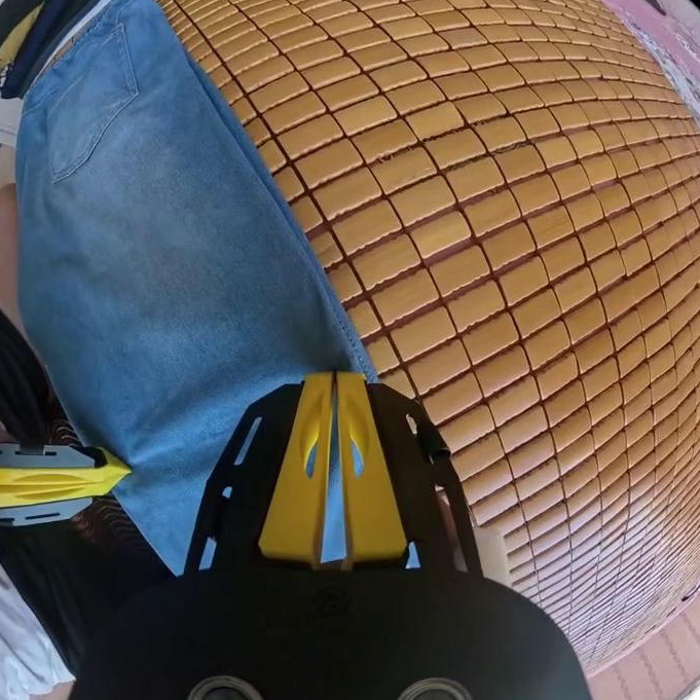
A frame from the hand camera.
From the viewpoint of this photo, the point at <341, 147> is 0.185 m away.
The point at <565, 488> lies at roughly 0.208 m from the camera.
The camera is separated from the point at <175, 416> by 0.195 m.
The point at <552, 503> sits 0.210 m from the camera.
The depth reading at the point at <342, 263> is 0.195 m.
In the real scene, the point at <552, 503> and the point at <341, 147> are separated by 0.353 m, point to point.
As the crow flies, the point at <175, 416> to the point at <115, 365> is 0.075 m.
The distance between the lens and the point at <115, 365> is 0.195 m.
